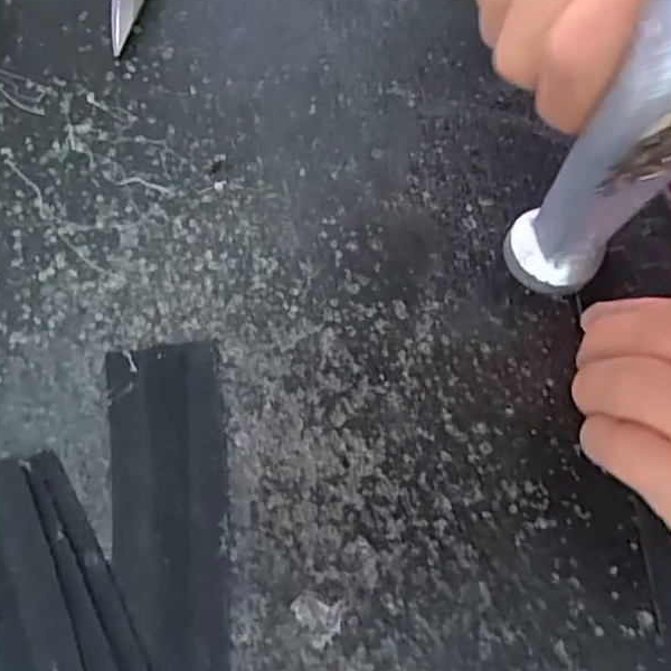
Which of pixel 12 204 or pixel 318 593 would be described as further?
pixel 12 204

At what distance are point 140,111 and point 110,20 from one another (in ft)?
0.150

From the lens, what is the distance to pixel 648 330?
178 millimetres

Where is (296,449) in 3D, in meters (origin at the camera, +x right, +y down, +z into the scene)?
(-0.012, 0.034, 0.193)

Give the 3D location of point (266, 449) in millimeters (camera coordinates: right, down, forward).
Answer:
(-21, 34, 192)

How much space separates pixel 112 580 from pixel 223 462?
43 millimetres

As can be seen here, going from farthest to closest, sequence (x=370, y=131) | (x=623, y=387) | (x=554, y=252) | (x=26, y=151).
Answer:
(x=370, y=131)
(x=26, y=151)
(x=554, y=252)
(x=623, y=387)

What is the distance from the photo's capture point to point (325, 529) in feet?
0.609

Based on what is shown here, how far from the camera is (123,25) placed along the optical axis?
23.9 cm

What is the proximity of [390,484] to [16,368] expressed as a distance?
0.393 ft

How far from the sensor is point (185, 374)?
19.3cm

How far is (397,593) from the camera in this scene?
183 millimetres

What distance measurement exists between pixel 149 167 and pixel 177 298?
0.053 metres

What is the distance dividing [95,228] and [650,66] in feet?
0.553

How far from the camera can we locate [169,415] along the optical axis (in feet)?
0.615

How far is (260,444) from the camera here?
19.2cm

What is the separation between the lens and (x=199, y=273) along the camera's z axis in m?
0.209

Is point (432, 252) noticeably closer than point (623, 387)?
No

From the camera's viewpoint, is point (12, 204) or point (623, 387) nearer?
point (623, 387)

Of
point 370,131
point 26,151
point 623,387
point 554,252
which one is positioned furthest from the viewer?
point 370,131

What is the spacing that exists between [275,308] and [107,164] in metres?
0.081

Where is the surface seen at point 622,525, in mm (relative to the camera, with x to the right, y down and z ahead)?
(86, 57, 198)

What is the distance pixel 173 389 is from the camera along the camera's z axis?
0.191m
